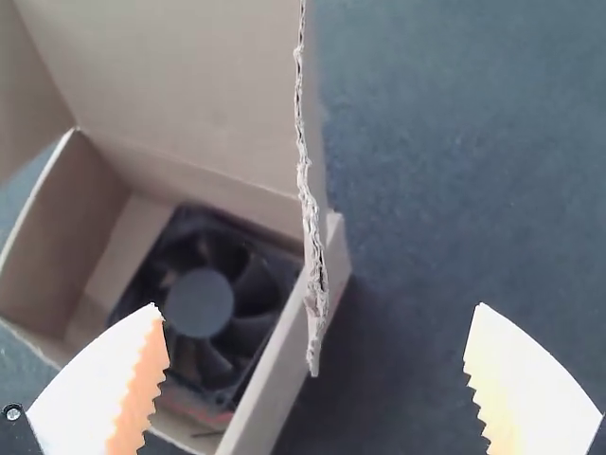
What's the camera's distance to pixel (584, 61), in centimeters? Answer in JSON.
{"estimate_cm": 35.3}
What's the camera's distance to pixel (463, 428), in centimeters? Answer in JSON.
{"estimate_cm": 27.0}
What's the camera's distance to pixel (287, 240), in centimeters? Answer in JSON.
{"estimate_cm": 30.5}
